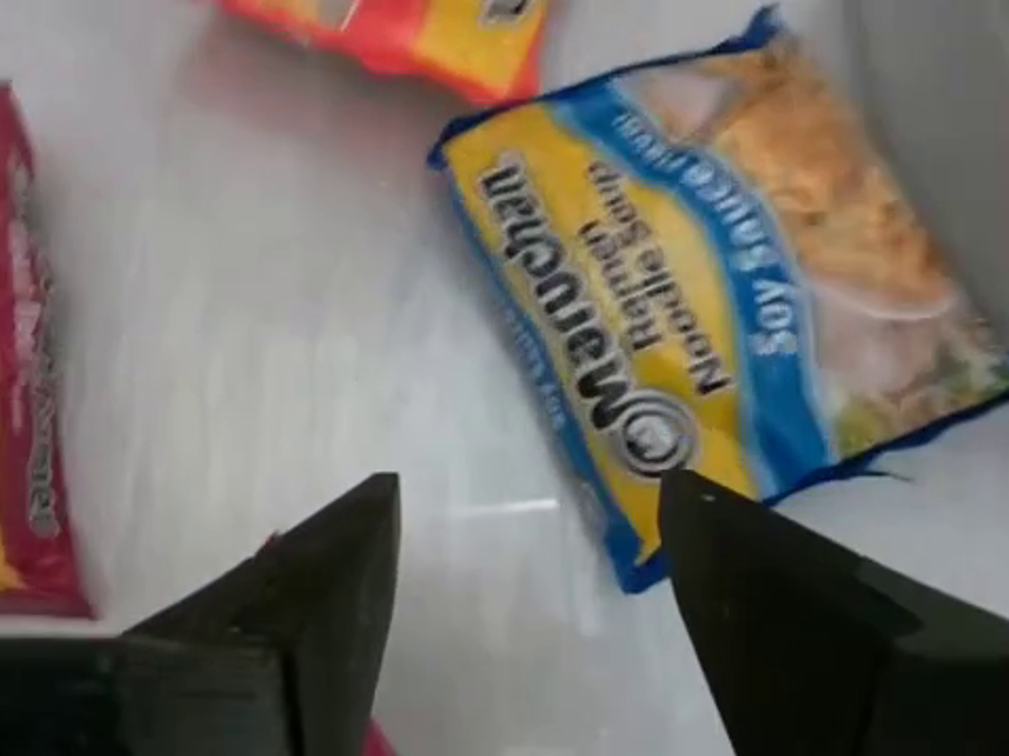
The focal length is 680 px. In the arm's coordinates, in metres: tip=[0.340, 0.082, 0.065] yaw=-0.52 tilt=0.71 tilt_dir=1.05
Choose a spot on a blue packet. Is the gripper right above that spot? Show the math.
Blue packet: pixel (736, 399)
Spot straight below the gripper: (503, 547)
Offset right in the image ≈ 0.053 m
Offset up in the image ≈ 0.032 m
Image right, in the arm's axes = (cos(yaw), sin(yaw)) = (cos(-0.52), sin(-0.52)) = (0.868, -0.497)
Image up, in the arm's axes = (-sin(yaw), cos(yaw)) = (0.497, 0.868)
Move = offset right × image right + offset up × image up = 0.053 × (0.868, -0.497) + 0.032 × (0.497, 0.868) = (0.062, 0.001) m
New position = tip + move = (0.340, 0.082) + (0.062, 0.001) = (0.402, 0.083) m
Distance to move = √(0.062² + 0.001²) = 0.062 m
Lined up (within 0.02 m)? 0.062 ≥ 0.02, so no
